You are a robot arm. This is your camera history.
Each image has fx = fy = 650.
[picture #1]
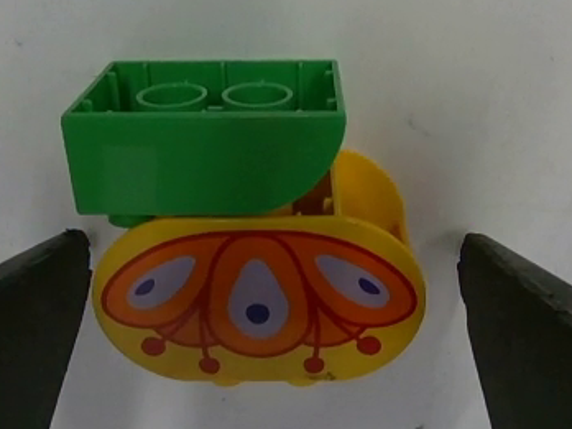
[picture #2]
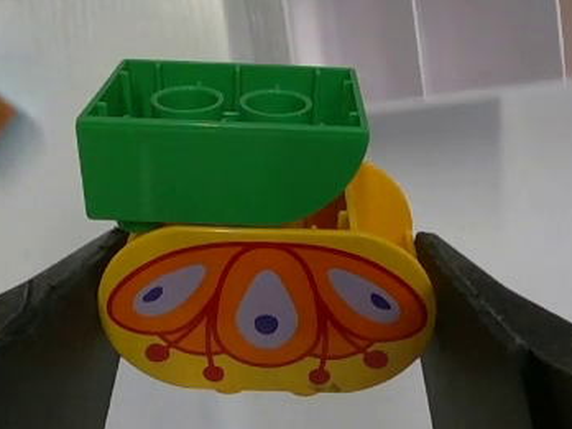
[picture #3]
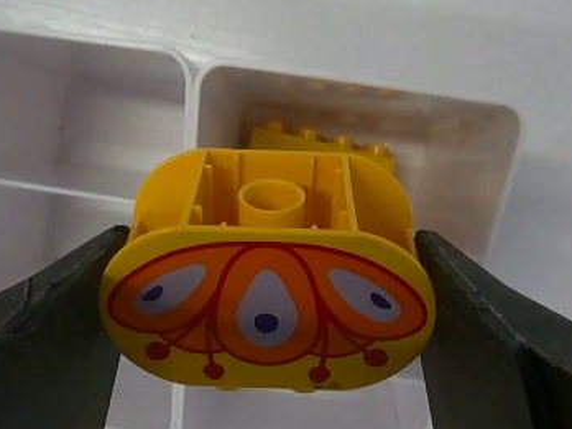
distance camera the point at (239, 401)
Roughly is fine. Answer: 12in.
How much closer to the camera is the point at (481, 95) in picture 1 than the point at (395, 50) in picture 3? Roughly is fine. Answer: 7in.
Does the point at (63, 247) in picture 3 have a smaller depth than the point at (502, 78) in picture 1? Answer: Nope.
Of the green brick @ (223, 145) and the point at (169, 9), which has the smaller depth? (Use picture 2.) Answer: The green brick @ (223, 145).
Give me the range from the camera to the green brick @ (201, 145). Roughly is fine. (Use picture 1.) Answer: 4in.
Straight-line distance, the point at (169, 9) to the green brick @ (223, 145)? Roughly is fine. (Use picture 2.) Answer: 9in.
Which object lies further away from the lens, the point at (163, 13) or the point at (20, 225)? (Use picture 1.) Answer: The point at (20, 225).
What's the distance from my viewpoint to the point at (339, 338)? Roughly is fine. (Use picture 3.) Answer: 5in.
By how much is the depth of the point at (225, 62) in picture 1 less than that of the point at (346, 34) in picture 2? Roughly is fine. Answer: 8in.
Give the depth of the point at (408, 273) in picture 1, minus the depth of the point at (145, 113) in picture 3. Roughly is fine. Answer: -8in.
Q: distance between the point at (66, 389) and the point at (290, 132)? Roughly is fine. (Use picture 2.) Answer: 2in.
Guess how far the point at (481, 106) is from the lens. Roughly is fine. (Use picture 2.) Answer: 14in.
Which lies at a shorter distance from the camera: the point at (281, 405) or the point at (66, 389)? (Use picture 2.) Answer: The point at (66, 389).
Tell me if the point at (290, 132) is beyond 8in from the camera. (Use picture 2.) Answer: Nope.
